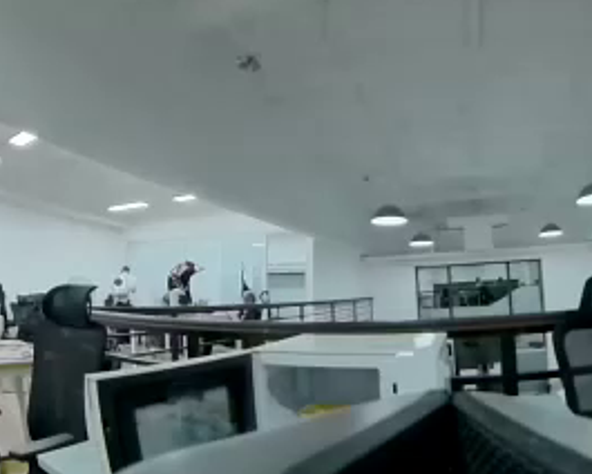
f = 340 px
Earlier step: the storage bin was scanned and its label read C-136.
**Question:** does the point at (367, 253) exceed 10 m in distance from the camera
Return a boolean.
**Answer:** False

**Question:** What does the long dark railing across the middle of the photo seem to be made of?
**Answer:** The railing seems to be made of metal.

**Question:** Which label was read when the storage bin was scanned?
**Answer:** C-136

**Question:** From the camera, how far is the point at (237, 77)?
**Answer:** 3.68 m

**Question:** How far away from the viewer does the point located at (333, 376) sit?
**Answer:** 0.95 m

**Question:** What is the true 3D distance from the point at (432, 141) to the point at (367, 253)?
**Answer:** 3.47 m

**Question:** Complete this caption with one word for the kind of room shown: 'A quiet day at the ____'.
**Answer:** Office

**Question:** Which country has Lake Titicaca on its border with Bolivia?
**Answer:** Peru shares Lake Titicaca with Bolivia.

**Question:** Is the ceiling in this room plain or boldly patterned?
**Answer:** Mostly plain

